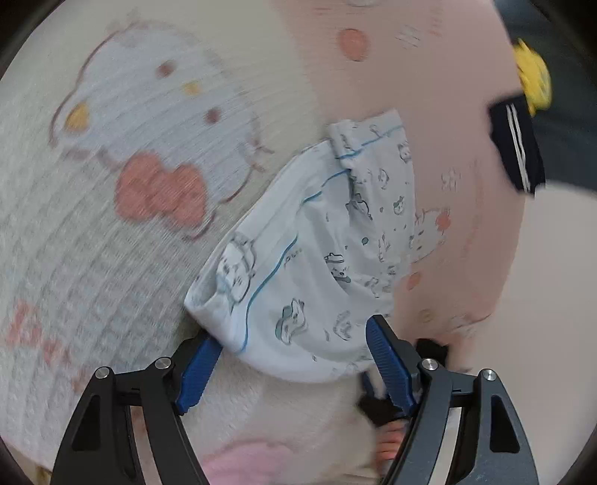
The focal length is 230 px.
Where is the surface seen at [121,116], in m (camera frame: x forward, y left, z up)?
(0.070, 0.082, 0.064)

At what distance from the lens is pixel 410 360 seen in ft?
0.241

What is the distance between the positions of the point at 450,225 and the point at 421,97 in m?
0.311

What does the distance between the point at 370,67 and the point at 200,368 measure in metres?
0.423

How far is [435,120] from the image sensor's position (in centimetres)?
32.3

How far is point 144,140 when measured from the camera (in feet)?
0.276

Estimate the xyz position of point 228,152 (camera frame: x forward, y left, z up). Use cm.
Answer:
(12.8, 4.1, 6.1)

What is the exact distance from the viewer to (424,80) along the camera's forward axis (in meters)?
0.276

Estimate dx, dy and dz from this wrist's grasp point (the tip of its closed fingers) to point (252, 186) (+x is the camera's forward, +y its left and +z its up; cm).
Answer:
(1.4, 2.8, 7.8)

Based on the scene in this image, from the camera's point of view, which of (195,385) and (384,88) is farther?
(384,88)

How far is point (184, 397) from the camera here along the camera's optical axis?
0.060 meters

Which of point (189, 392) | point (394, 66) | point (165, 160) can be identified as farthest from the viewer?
point (394, 66)

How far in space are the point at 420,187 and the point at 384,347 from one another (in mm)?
423

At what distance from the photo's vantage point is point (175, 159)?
10.0cm

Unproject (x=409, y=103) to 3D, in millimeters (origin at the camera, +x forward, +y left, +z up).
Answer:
(310, -201, 264)

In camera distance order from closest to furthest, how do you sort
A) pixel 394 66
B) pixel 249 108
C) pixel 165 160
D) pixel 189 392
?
1. pixel 189 392
2. pixel 165 160
3. pixel 249 108
4. pixel 394 66

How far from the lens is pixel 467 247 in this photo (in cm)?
50.1

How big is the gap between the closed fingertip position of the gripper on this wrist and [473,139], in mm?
488

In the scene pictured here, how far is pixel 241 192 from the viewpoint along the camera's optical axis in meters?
0.137

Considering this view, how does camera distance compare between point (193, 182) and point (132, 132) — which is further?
point (193, 182)

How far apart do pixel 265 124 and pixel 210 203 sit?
0.080 m

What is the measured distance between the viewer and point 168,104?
0.091 metres

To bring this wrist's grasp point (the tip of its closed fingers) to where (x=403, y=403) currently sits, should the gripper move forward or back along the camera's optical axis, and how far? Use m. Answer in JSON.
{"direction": "back", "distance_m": 0.068}

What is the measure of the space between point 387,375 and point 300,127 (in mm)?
199

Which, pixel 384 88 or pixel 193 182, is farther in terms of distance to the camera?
pixel 384 88

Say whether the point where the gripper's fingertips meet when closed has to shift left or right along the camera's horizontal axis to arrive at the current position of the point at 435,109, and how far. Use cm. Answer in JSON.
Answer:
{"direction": "right", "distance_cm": 25.9}

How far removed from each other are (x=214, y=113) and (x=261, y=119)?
43 mm
